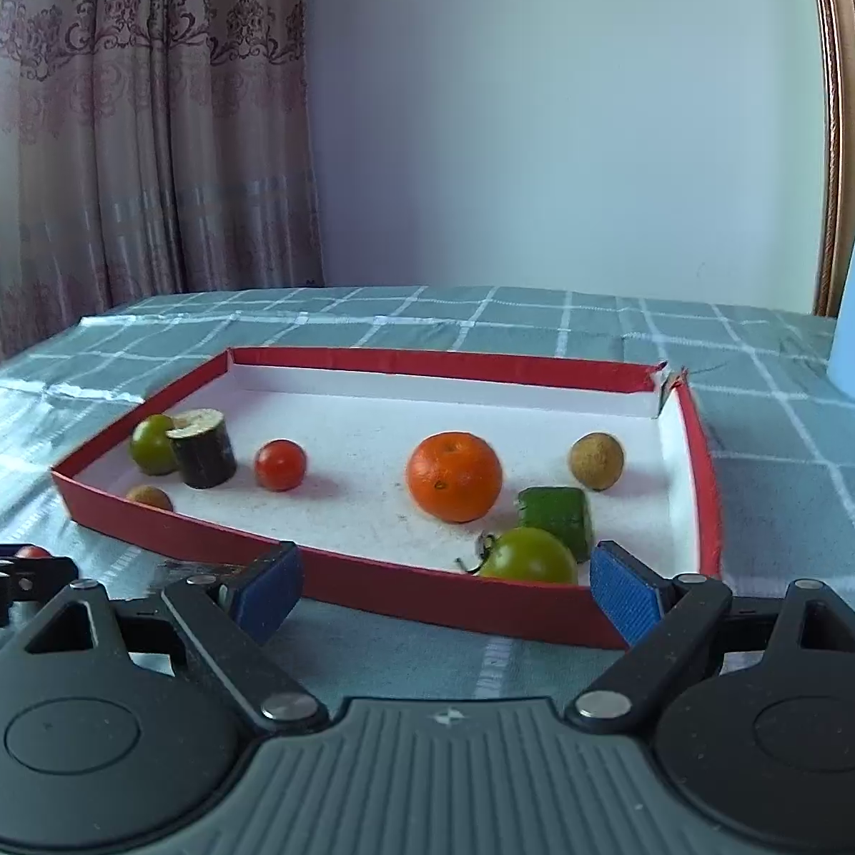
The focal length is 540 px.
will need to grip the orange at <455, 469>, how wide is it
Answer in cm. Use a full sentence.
To grasp the orange at <455, 469>, the gripper must open about 4 cm.
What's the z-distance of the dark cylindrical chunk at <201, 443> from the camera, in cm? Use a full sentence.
The camera sees the dark cylindrical chunk at <201, 443> at a depth of 27 cm.
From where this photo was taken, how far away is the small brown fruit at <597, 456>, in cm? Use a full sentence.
From the viewpoint of this photo, the small brown fruit at <597, 456> is 25 cm away.
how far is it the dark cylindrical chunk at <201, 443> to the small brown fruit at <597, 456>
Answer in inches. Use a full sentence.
The small brown fruit at <597, 456> lies at a distance from the dark cylindrical chunk at <201, 443> of about 8 in.
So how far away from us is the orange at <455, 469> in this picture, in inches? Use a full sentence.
From the lens, the orange at <455, 469> is about 9 in away.
